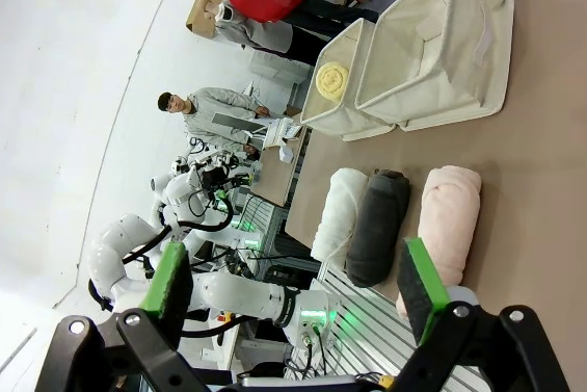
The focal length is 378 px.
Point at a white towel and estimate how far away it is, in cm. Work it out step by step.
Position in the image: (335, 214)
Edge pixels: (326, 263), (352, 169)
Size in pixels = √((352 − 326)² + (263 − 169)²) = 98 px
Real size ≈ 20.8 cm
Depth = focal length × real size ÷ size in pixels = 378 × 20.8 ÷ 98 = 80.2 cm
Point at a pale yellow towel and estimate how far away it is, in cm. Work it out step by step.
Position in the image: (332, 80)
Edge pixels: (326, 98), (335, 61)
Size in pixels = √((335 − 326)² + (98 − 61)²) = 38 px
Real size ≈ 8.0 cm
Depth = focal length × real size ÷ size in pixels = 378 × 8.0 ÷ 38 = 79.6 cm
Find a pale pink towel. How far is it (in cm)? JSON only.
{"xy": [441, 230], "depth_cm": 45.5}
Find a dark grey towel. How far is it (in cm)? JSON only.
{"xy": [376, 223], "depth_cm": 62.8}
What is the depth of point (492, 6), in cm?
52.6
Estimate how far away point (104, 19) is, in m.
4.127
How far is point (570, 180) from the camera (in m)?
0.351
